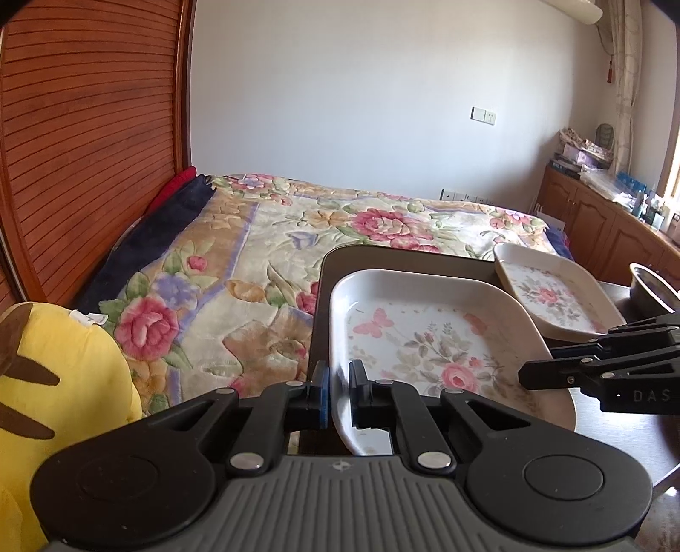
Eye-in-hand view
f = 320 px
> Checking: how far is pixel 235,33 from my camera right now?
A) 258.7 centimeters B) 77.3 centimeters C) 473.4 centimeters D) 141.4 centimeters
D) 141.4 centimeters
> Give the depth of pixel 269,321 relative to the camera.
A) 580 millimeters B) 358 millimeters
A) 580 millimeters
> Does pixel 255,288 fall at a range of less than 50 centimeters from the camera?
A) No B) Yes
A) No
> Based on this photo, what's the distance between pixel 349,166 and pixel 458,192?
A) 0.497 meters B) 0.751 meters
B) 0.751 meters
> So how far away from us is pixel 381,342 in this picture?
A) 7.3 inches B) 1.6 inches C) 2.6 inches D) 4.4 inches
A) 7.3 inches
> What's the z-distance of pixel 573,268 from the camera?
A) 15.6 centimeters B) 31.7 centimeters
B) 31.7 centimeters
